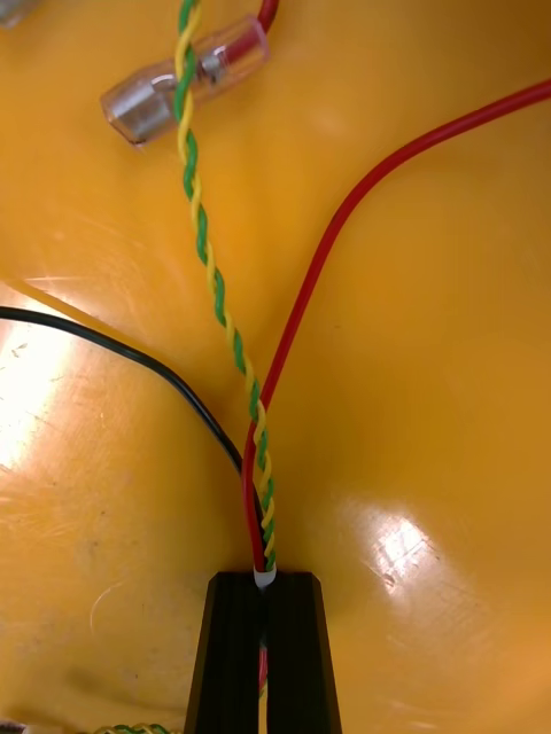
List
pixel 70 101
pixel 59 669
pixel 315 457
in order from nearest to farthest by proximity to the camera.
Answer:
pixel 70 101 → pixel 315 457 → pixel 59 669

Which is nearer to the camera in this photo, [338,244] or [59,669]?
[338,244]

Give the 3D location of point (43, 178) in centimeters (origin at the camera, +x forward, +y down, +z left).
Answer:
(6.7, -2.8, 3.3)

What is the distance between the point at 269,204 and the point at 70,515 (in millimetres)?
72

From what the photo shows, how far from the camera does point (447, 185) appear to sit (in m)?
0.067

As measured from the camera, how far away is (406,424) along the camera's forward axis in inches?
3.26

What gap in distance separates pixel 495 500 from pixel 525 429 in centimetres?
1.6

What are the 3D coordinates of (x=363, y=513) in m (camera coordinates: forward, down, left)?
(0.091, 0.029, -0.020)

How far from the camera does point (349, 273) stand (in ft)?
0.238

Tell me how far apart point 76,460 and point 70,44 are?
0.222 feet

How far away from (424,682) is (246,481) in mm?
75

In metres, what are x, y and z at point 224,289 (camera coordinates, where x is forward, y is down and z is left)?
(0.073, -0.012, 0.007)

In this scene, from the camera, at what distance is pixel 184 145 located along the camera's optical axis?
0.205 feet

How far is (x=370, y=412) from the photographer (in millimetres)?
82

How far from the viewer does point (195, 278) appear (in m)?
0.073

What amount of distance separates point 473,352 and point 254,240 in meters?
0.042

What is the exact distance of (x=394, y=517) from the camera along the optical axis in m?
0.091

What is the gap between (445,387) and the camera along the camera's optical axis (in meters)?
0.080

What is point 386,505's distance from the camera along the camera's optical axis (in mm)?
90

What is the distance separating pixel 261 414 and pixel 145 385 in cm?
2.1

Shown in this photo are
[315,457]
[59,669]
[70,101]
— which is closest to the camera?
[70,101]
